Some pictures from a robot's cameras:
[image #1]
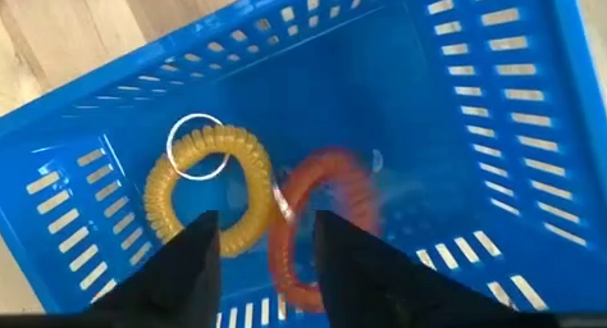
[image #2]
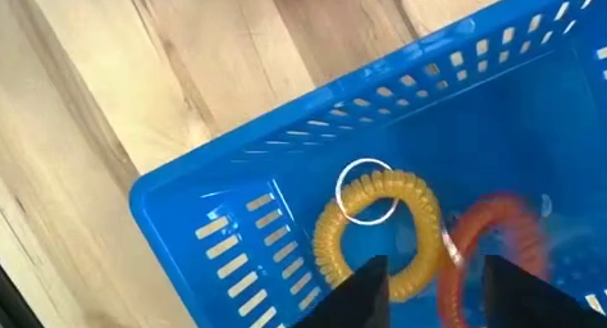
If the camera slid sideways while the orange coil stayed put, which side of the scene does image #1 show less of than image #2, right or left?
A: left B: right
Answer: A
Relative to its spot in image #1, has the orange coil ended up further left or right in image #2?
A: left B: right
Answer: B
